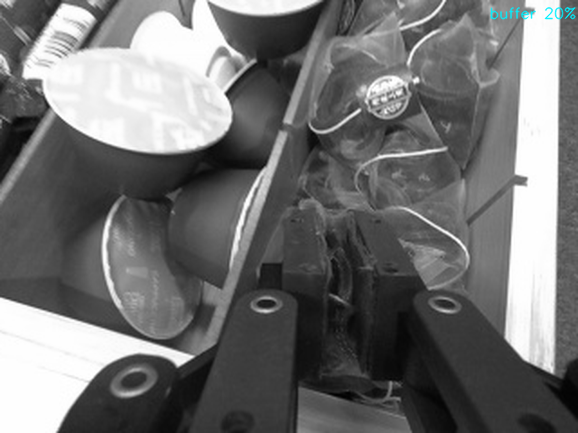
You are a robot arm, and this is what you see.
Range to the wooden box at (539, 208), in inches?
4
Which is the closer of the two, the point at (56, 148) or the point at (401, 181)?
point at (56, 148)
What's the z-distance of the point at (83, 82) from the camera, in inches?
4
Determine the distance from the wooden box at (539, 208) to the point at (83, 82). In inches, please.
5
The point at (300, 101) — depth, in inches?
5
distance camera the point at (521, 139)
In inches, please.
4
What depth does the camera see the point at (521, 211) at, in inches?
4
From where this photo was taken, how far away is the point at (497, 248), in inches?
4
